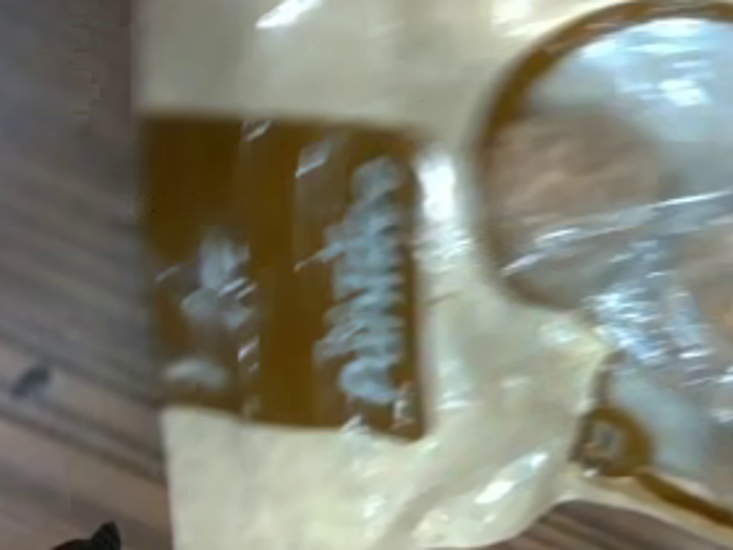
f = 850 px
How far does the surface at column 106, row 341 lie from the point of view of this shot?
23.4 centimetres, roughly.
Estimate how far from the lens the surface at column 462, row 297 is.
The camera is 20.9 centimetres from the surface at column 462, row 297.
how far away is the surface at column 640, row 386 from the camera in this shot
The surface at column 640, row 386 sits about 20.8 centimetres away.
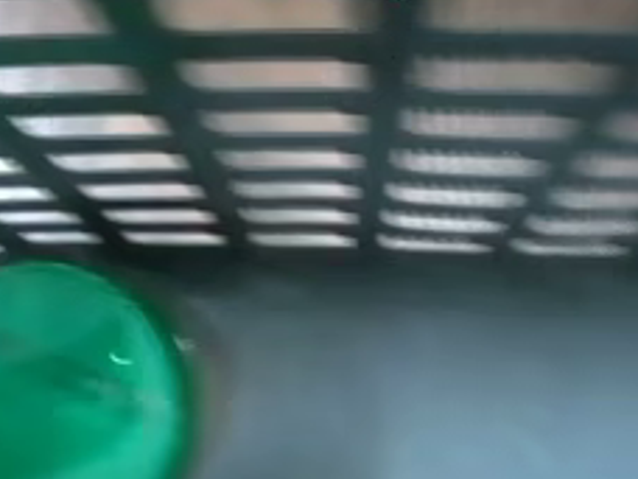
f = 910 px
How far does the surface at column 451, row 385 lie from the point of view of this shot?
28.0 centimetres, roughly.
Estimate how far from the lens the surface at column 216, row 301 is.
The camera is 28.6 centimetres from the surface at column 216, row 301.
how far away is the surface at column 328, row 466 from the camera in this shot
The surface at column 328, row 466 sits about 27.7 centimetres away.
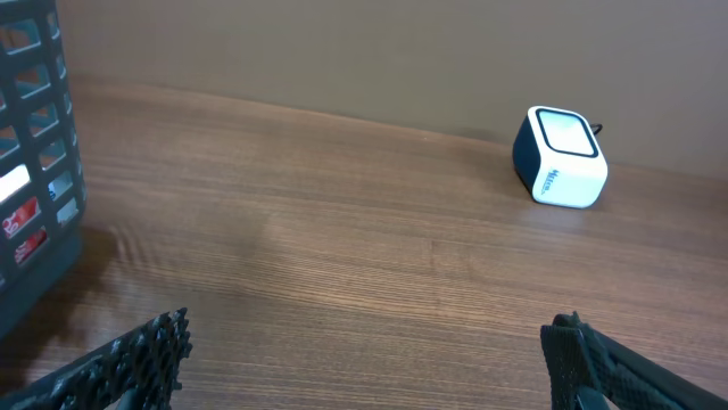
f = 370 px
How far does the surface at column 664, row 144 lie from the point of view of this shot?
60.7 centimetres, roughly.
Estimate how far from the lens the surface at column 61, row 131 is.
The camera is 23.1 centimetres from the surface at column 61, row 131.
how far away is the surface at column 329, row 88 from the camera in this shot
The surface at column 329, row 88 sits about 57.8 centimetres away.
